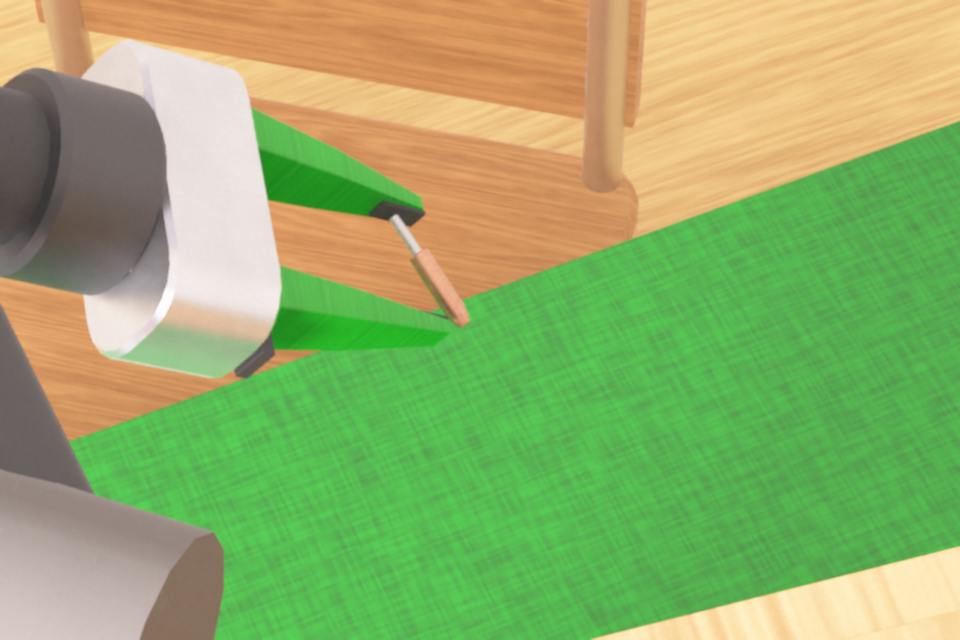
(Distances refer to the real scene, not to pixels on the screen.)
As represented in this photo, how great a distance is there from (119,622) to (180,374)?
3.573 ft

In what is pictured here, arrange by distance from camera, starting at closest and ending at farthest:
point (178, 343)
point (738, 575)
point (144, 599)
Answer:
point (144, 599)
point (178, 343)
point (738, 575)

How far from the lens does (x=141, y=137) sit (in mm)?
895

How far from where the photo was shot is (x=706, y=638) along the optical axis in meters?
0.477

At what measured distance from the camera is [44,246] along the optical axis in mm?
880

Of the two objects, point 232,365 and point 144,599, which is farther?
point 232,365

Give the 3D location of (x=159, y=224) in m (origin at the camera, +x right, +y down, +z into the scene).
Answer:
(-0.108, -0.032, 0.899)

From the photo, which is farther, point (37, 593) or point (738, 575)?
point (738, 575)

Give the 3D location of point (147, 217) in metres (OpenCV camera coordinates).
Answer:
(-0.112, -0.034, 0.894)

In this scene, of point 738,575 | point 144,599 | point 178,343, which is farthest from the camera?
point 738,575

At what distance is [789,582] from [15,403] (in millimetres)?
534

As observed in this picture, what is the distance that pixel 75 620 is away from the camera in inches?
26.00

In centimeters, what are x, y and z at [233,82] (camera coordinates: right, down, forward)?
(-8.8, -8.5, 95.2)

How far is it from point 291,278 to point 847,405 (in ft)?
1.252

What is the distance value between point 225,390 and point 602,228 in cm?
61.1

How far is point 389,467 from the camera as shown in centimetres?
121.5

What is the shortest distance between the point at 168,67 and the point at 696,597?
0.381 metres

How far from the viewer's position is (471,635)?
1164 mm

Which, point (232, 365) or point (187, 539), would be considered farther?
point (232, 365)

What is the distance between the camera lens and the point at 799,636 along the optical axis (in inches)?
18.77

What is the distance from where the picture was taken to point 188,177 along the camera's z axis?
0.912 metres

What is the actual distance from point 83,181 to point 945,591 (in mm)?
459

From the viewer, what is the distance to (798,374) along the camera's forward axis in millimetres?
1243
